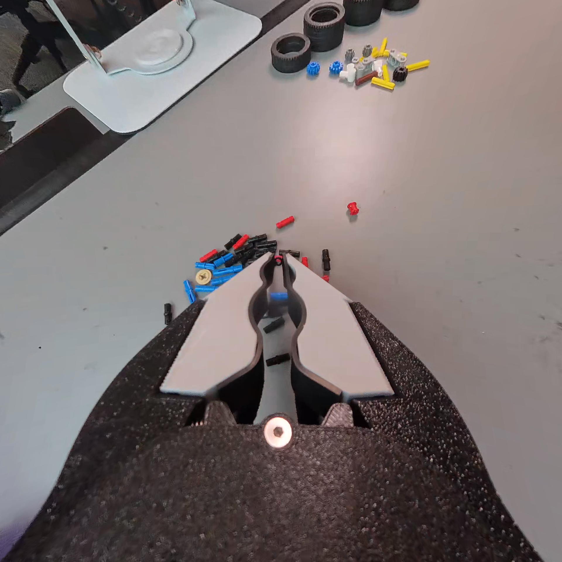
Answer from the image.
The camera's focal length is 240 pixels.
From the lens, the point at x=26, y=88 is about 1550 millimeters away.
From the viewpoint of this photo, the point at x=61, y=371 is 178 millimeters away.
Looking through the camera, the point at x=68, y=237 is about 219 millimeters away.
